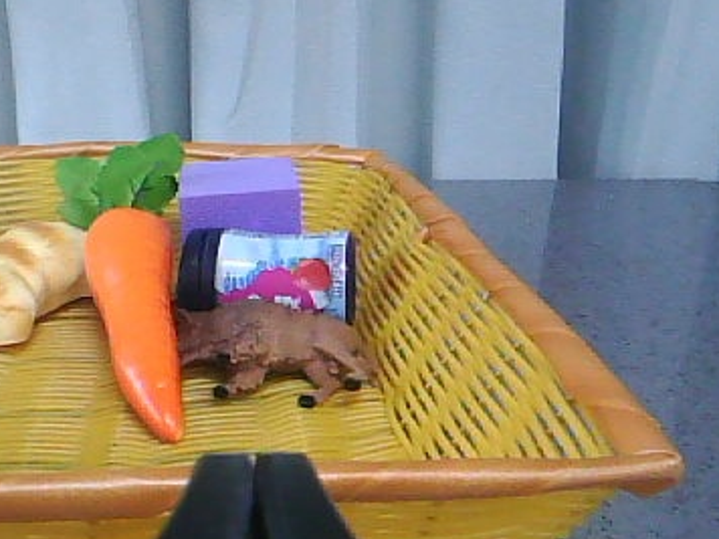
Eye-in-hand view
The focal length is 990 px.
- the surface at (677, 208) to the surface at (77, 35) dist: 17 inches
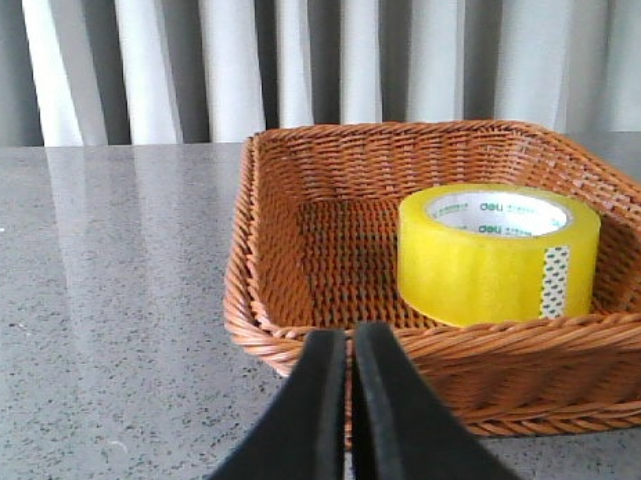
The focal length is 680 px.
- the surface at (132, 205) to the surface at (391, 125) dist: 9 inches
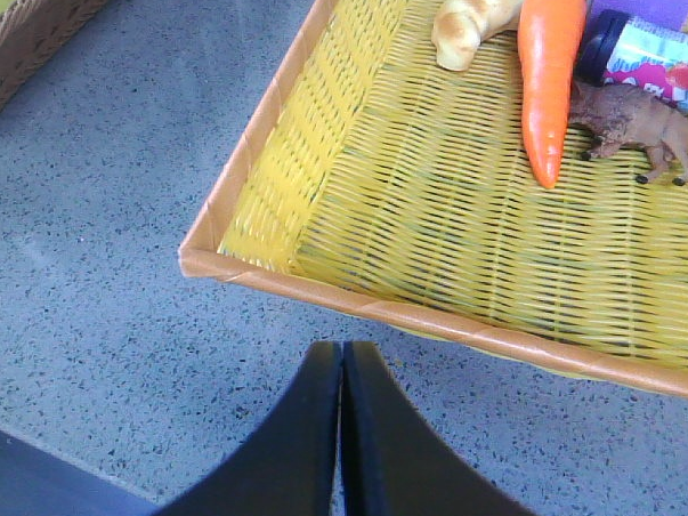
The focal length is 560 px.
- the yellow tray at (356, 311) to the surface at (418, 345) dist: 3 inches
